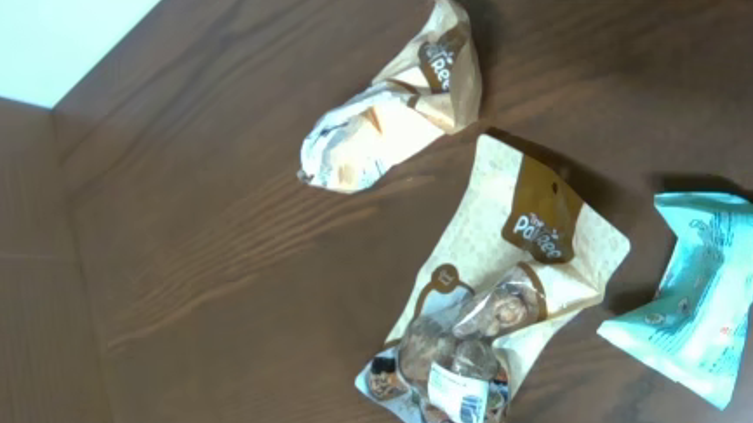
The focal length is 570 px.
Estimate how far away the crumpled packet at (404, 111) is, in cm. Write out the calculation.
Real size ≈ 16.2 cm
Edge pixels: (334, 190), (472, 36)
Apparent size = √((472 − 334)² + (190 − 36)²) = 207 px
Depth = focal length × real size / apparent size = 570 × 16.2 / 207 = 44.6 cm
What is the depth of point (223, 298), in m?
0.58
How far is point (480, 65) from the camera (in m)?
0.44
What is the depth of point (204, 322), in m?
0.59
